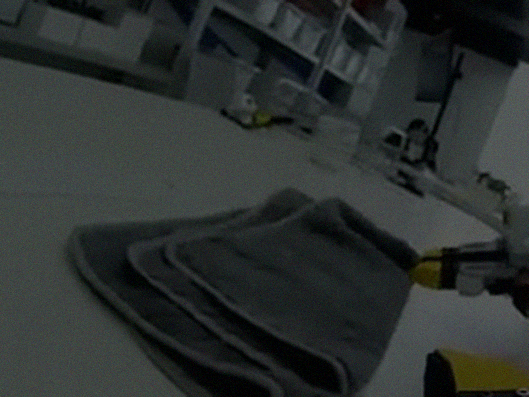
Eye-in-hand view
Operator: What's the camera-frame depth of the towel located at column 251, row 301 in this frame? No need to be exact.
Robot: 1 foot
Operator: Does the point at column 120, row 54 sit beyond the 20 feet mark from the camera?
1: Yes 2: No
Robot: 2: No
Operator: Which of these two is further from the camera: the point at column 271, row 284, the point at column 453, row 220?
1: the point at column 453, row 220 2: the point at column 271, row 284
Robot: 1: the point at column 453, row 220
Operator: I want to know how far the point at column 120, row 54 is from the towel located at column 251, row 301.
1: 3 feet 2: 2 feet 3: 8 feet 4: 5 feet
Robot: 3: 8 feet
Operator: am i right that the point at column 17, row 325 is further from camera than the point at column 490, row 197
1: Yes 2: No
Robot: 2: No
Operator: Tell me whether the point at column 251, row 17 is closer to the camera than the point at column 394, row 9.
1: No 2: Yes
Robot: 2: Yes
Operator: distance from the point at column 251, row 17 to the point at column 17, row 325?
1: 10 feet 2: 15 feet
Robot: 1: 10 feet
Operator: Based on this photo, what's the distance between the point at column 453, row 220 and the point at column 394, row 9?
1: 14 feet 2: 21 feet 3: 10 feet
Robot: 1: 14 feet
